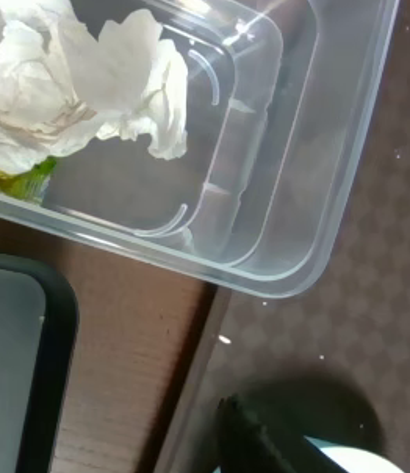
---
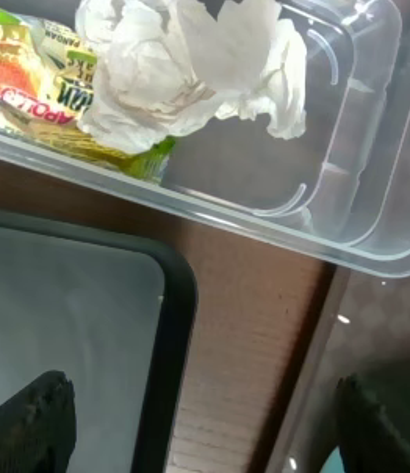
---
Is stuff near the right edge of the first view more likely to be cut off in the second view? yes
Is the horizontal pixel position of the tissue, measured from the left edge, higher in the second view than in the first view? yes
